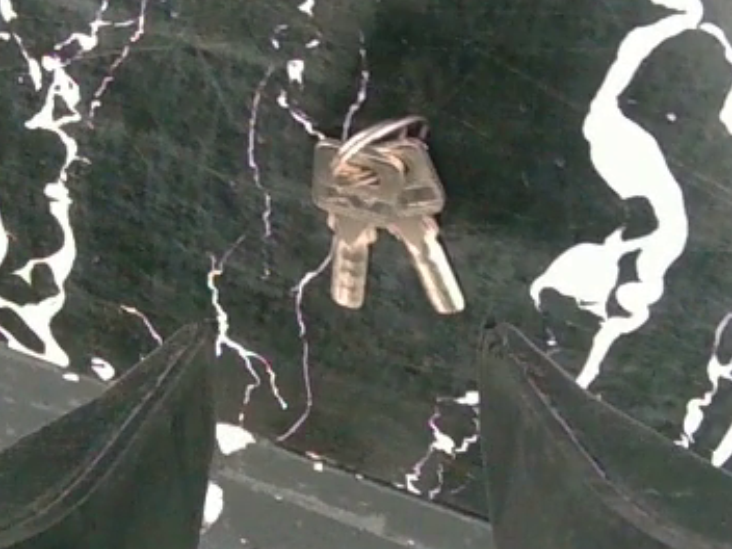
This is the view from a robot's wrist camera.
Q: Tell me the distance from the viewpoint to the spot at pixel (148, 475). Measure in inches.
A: 4 inches
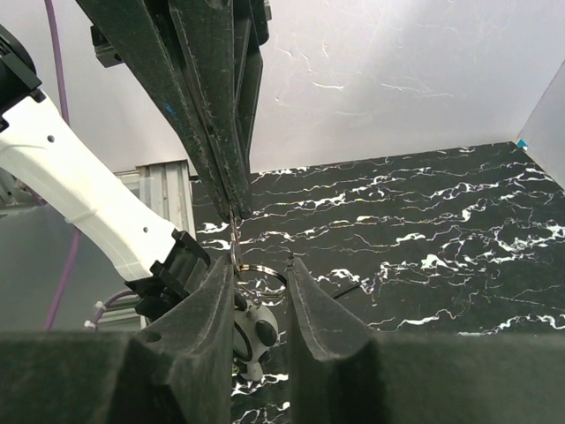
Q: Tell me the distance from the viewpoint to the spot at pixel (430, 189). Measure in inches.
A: 29 inches
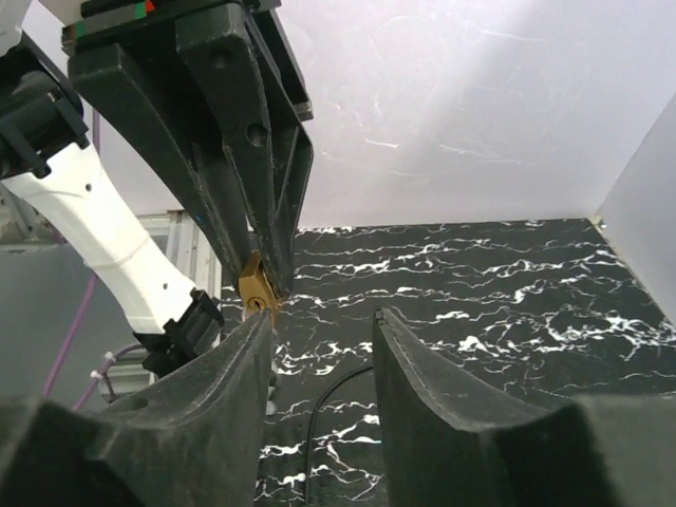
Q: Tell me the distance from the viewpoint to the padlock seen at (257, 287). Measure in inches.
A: 8 inches
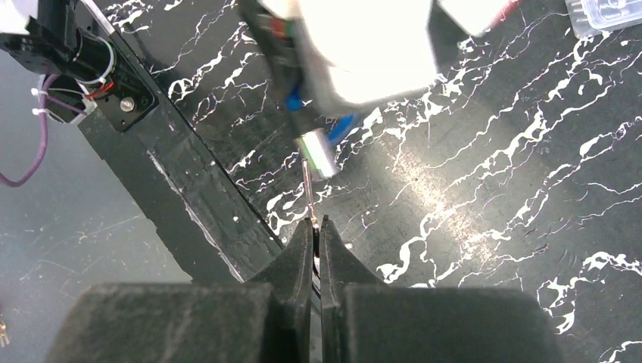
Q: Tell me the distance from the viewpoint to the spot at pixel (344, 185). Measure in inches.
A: 16 inches
